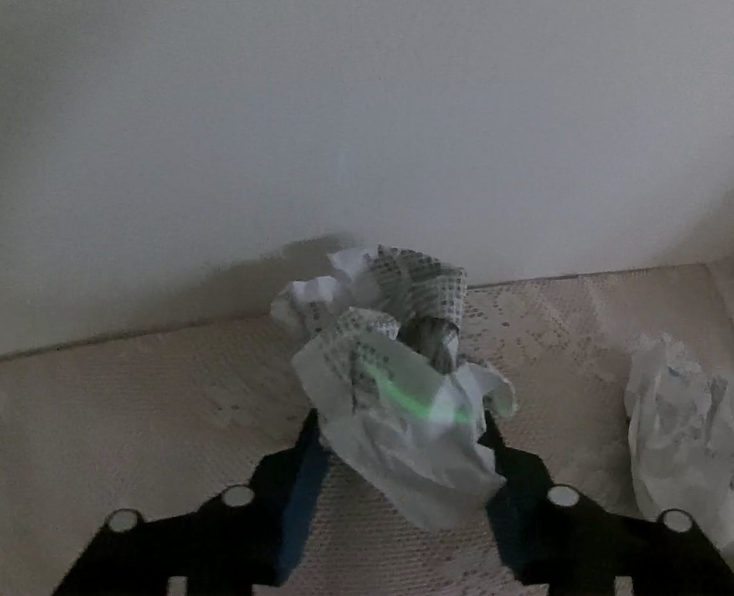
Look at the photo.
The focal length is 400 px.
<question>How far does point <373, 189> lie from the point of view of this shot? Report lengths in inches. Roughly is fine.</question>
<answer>4 in</answer>
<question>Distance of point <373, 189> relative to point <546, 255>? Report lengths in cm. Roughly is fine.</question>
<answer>7 cm</answer>
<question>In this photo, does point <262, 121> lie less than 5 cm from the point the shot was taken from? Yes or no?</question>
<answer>no</answer>
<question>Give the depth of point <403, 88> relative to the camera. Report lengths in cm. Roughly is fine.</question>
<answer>7 cm</answer>
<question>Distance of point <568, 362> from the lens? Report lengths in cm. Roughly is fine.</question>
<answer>13 cm</answer>
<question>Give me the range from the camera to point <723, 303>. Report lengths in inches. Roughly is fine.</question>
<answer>5 in</answer>
